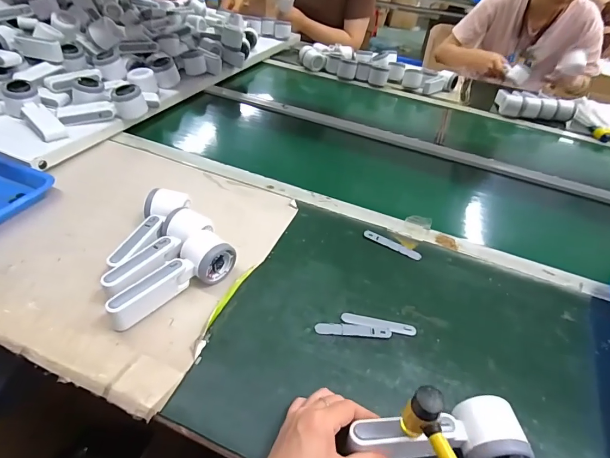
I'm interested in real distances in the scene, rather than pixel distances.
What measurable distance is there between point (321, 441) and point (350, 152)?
82.6 centimetres

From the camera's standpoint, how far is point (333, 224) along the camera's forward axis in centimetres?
62.6

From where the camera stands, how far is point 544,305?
550 millimetres

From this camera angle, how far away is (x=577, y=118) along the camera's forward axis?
47.04 inches

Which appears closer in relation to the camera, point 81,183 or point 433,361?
point 433,361

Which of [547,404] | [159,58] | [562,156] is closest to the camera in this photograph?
[547,404]

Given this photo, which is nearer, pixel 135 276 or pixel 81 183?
pixel 135 276

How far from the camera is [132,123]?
0.78m

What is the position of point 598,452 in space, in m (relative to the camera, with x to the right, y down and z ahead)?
(0.300, 0.229, 0.391)

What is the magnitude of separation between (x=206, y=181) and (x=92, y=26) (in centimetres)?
51.3

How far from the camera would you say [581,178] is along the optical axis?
46.90 inches

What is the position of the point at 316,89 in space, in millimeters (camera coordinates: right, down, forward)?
(40, -489, 1312)

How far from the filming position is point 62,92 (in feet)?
2.53

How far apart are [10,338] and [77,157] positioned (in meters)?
0.39

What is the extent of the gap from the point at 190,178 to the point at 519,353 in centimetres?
58.1

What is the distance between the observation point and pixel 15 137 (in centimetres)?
65.6

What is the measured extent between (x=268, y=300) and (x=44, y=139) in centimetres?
51.6

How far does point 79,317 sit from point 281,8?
53.21 inches

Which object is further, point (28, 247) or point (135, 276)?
point (28, 247)

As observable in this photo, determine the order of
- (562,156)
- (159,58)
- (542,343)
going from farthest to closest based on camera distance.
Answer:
(562,156) > (159,58) > (542,343)

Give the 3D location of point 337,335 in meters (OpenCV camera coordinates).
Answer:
(0.040, 0.133, 0.469)

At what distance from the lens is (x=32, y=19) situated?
2.733ft

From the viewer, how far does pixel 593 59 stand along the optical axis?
1.35m
